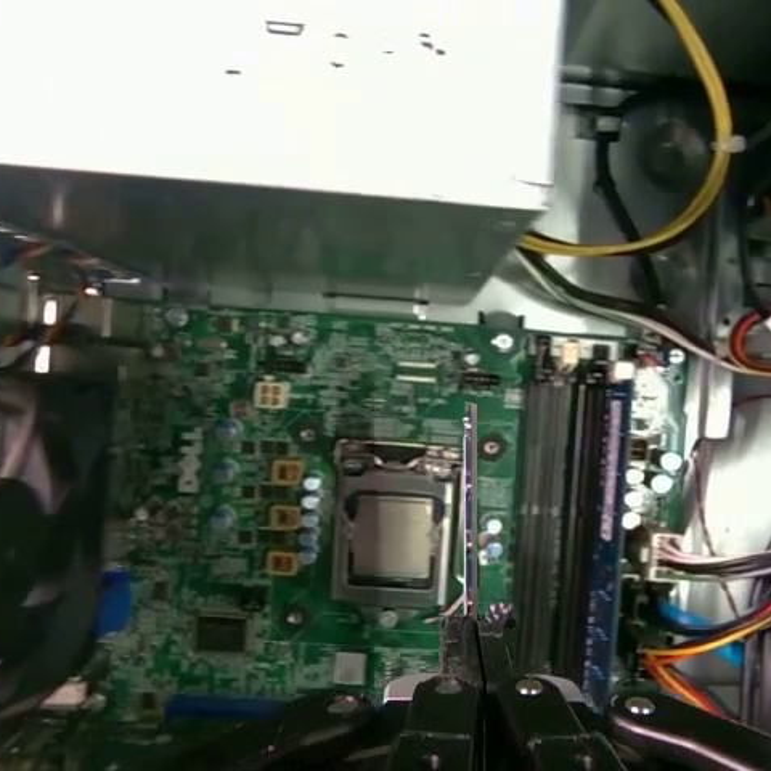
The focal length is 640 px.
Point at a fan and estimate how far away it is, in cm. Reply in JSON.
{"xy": [15, 442], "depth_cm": 17.4}
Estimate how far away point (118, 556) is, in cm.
25.5
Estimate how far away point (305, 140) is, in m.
0.117
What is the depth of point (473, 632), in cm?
13.7
